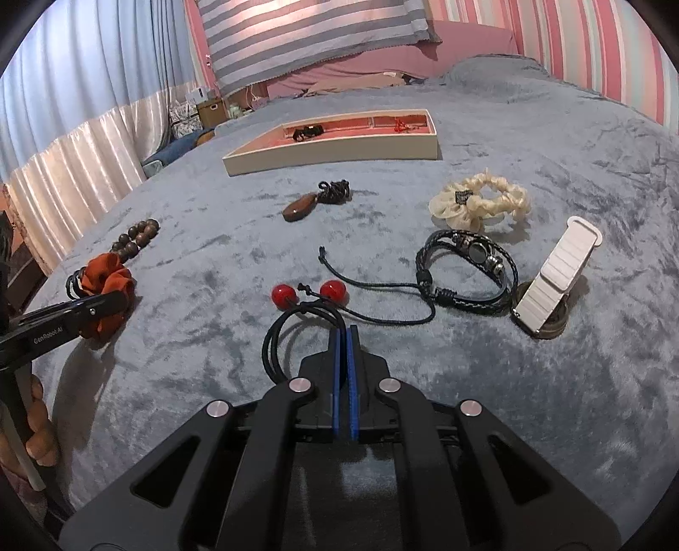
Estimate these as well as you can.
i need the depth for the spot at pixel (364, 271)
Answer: roughly 17.4 cm
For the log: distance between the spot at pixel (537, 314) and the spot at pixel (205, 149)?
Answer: roughly 91.1 cm
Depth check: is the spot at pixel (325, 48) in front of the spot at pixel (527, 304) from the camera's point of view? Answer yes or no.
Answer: no
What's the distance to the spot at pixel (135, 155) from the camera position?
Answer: roughly 123.9 cm
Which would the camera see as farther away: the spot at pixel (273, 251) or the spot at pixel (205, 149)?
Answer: the spot at pixel (205, 149)
